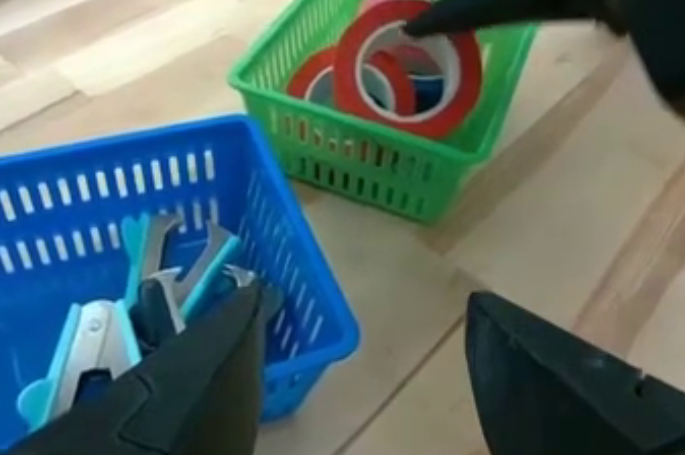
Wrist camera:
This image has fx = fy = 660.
Quick one: lateral offset from the jaws to the blue bin at pixel (17,218) (centimeters)?
left: 12
Does the extended centerline of the gripper come within 5 cm of the green bin at pixel (350,165)? (Y/N)
Y
